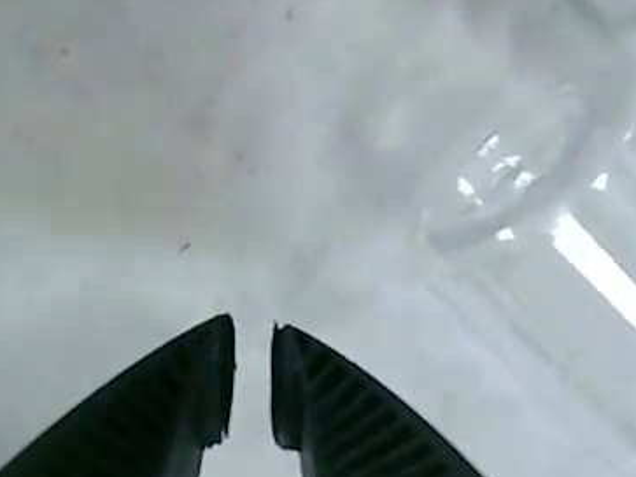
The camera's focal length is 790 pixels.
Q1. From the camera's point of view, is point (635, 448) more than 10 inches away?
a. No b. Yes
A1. a. No

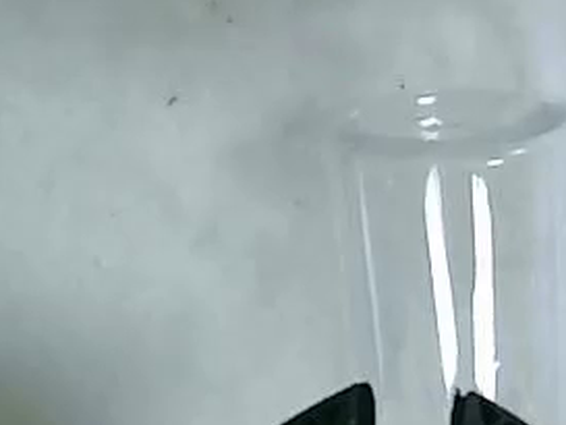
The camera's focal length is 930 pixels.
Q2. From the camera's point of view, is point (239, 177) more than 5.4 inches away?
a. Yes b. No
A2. a. Yes

